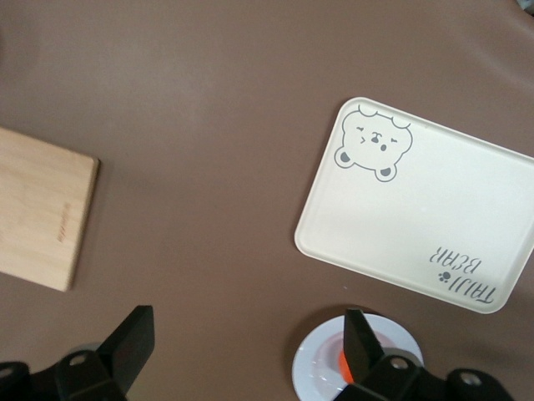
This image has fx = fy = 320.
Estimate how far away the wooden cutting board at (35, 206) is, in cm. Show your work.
Real size ≈ 23.8 cm
Edges: (19, 276), (50, 143)
Size in the image = √((50 - 19)² + (276 - 143)²) = 137 px
Depth = focal length × real size / size in the image = 320 × 23.8 / 137 = 55.6 cm
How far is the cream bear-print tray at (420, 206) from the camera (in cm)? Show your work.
Real size ≈ 27.0 cm
Edges: (398, 285), (453, 130)
Size in the image = √((453 - 398)² + (285 - 130)²) = 164 px
Depth = focal length × real size / size in the image = 320 × 27.0 / 164 = 52.7 cm
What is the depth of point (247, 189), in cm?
53.6
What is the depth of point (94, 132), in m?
0.525
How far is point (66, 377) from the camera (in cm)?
9.9
